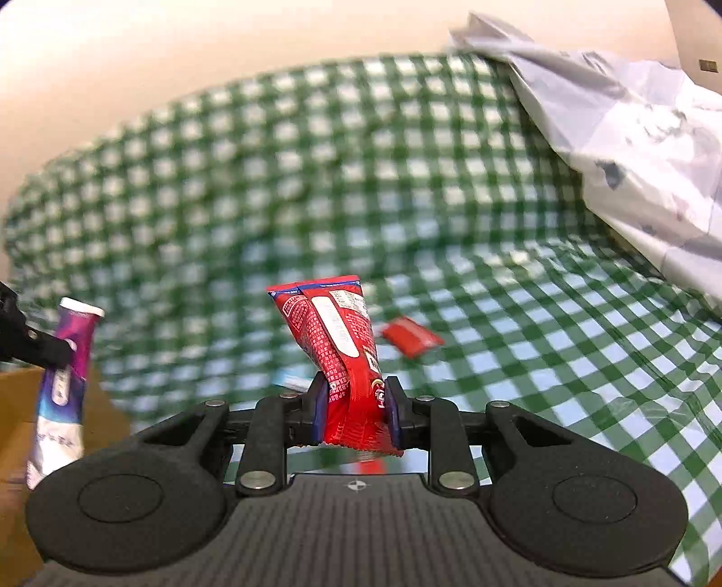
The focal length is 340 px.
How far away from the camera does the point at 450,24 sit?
0.590m

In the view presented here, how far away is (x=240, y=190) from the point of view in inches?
20.81

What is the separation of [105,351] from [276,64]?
708mm

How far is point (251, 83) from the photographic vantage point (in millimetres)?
500

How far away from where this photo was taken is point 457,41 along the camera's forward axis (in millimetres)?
611

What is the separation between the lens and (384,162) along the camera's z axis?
0.544m

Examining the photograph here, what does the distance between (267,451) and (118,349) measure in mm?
657

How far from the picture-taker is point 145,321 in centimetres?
54.3

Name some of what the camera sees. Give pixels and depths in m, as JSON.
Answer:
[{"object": "long red snack packet", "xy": [335, 337], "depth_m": 0.136}, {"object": "small red packet", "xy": [410, 337], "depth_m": 0.487}]

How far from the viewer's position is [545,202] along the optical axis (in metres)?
0.593

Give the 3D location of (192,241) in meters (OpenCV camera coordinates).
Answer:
(-0.292, -0.107, 0.535)

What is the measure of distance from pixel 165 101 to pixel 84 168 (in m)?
0.241

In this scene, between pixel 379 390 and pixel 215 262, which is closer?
pixel 379 390

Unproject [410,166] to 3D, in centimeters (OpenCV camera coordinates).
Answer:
(9.0, -23.7, 55.0)

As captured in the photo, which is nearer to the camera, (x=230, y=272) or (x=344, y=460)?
(x=344, y=460)

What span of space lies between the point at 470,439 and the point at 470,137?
2.006 ft

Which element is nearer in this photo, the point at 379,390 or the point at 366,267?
the point at 379,390

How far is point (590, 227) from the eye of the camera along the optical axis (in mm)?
620
